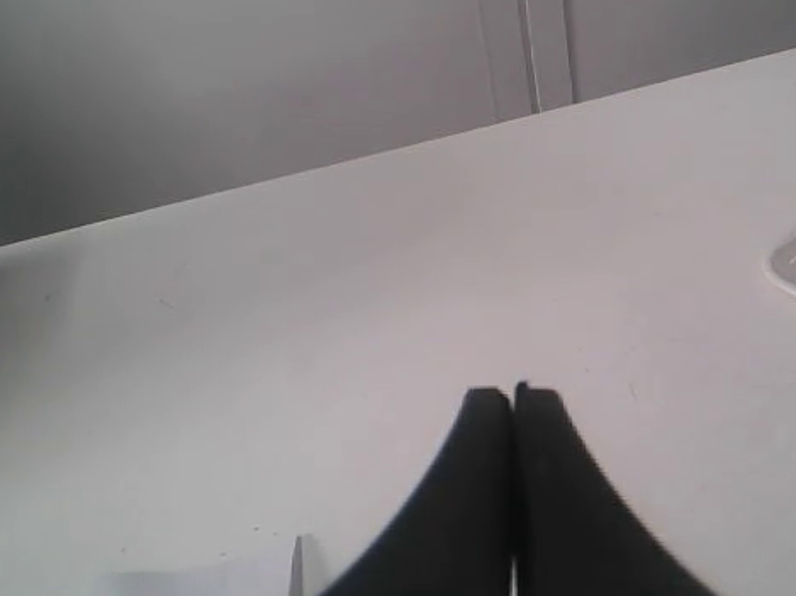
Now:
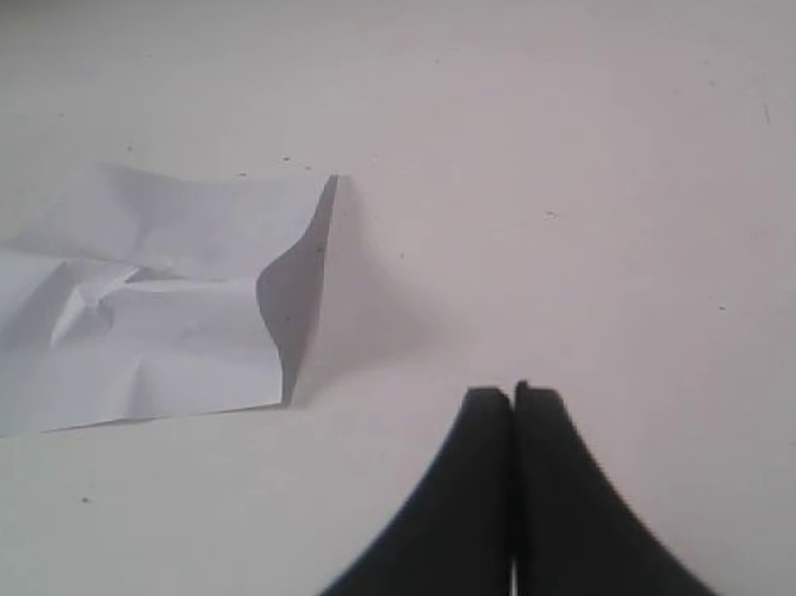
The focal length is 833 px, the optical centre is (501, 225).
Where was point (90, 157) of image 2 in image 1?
[92, 567]
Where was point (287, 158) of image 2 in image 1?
[258, 529]
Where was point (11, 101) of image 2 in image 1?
[12, 524]
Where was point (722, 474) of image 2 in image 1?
out of view
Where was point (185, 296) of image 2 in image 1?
out of view
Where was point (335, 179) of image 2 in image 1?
[299, 540]
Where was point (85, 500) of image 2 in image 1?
out of view
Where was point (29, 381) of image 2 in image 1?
out of view
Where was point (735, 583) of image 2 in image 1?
out of view
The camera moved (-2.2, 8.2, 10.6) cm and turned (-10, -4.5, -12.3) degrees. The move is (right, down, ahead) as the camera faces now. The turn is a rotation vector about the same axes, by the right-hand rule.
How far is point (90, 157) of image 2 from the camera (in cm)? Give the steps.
In image 1: (92, 567)
Lens distortion: small
Without the rotation = (92, 567) rotated by (10, 4.5, 12.3) degrees = (143, 320)
Disparity in y = 320 - 157 = 163 px
Pixels from centre = 320 - 225 = 95 px
Depth = (focal length * move down - pixels from centre * move ahead) / disparity = (833 * 8.2 - 95 * 10.6) / 163 = (6830.6 - 1007) / 163 = 5823.6 / 163 = 35.7 cm
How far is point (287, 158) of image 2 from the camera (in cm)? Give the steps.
In image 1: (258, 529)
Lens distortion: small
Without the rotation = (258, 529) rotated by (10, 4.5, 12.3) degrees = (295, 322)
Disparity in y = 322 - 158 = 164 px
Pixels from centre = 322 - 225 = 97 px
Depth = (focal length * move down - pixels from centre * move ahead) / disparity = (833 * 8.2 - 97 * 10.6) / 164 = (6830.6 - 1028.2) / 164 = 5802.4 / 164 = 35.4 cm
